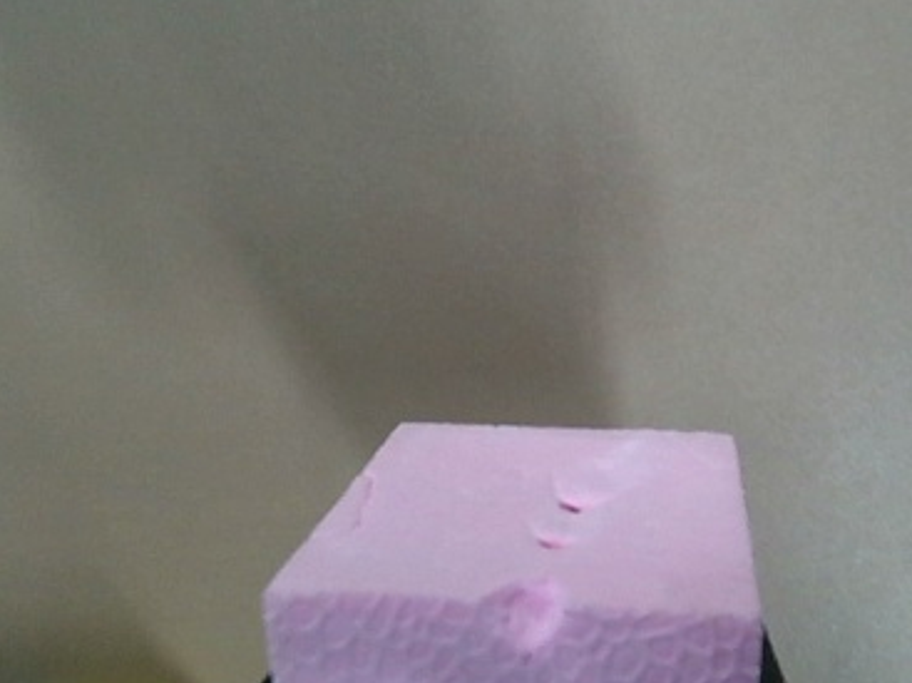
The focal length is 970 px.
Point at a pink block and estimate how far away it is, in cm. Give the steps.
Position in the image: (513, 627)
Endpoints: (272, 665), (759, 665)
Size in the image = 759 - 272 = 487 px
Physical size ≈ 5.9 cm
Depth = focal length · physical size / size in the image = 970 · 5.9 / 487 = 11.8 cm
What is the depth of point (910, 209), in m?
0.23
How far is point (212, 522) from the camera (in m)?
0.25
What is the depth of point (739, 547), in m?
0.13
